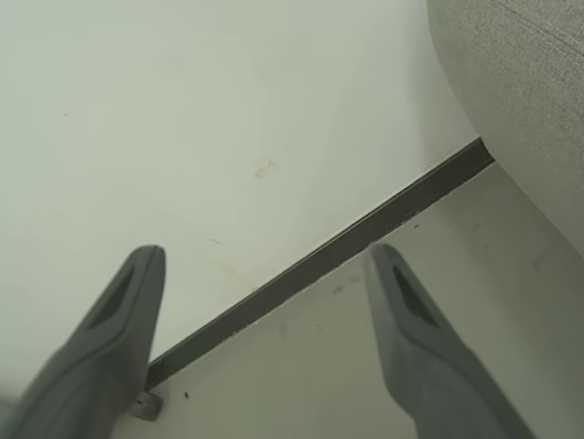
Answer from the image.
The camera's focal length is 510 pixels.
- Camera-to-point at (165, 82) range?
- Approx. 56.8 cm.
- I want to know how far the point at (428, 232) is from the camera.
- Approx. 69.8 cm.
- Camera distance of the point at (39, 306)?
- Approx. 75.4 cm.
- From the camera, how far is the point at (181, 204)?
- Approx. 67.0 cm.
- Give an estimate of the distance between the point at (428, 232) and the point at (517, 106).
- Approx. 37.0 cm.
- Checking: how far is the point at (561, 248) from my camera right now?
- Approx. 56.2 cm.
